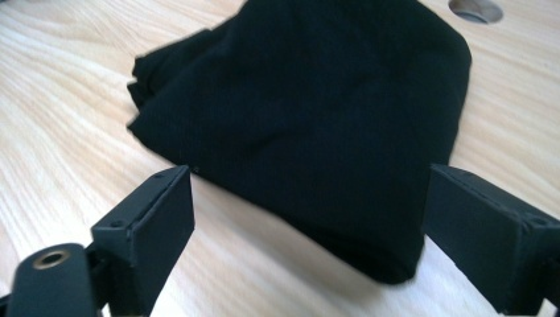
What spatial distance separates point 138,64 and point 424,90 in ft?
0.687

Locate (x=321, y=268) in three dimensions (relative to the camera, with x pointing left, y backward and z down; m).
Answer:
(-0.021, -0.145, 0.056)

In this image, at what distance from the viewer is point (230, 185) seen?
0.167 meters

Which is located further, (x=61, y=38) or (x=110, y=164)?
(x=61, y=38)

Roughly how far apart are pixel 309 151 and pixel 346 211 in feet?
0.144

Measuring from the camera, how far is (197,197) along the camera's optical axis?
0.538 ft

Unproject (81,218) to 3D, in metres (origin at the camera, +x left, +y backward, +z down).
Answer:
(0.110, -0.159, 0.034)

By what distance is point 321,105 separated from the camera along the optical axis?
0.630 ft

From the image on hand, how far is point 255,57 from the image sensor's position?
0.666 ft

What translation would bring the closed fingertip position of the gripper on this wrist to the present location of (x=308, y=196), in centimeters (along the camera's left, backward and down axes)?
(-0.7, -4.8, 1.5)

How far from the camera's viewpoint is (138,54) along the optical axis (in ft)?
0.770

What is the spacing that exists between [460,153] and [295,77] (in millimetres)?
121

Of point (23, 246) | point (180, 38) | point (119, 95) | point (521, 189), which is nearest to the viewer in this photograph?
point (23, 246)

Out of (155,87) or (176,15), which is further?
(176,15)

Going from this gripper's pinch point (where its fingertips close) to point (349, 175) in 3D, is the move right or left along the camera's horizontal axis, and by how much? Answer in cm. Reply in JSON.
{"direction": "right", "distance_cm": 3.1}

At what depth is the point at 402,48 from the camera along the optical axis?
0.705 ft

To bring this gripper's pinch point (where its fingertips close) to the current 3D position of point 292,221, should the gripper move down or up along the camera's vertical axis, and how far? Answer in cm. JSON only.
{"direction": "down", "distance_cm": 2.8}

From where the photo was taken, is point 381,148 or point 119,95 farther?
point 119,95

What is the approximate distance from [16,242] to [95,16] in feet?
0.696

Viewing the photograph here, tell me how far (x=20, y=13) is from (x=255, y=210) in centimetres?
29.9

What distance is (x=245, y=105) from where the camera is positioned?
0.187 metres

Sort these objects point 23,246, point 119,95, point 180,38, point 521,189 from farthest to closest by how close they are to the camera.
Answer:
1. point 180,38
2. point 119,95
3. point 521,189
4. point 23,246

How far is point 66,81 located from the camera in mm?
218

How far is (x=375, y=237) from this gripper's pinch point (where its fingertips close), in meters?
0.056

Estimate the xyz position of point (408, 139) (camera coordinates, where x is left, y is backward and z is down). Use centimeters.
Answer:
(-8.1, -18.0, -1.2)

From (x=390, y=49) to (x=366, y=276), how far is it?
0.162 metres

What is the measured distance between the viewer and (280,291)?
0.453 feet
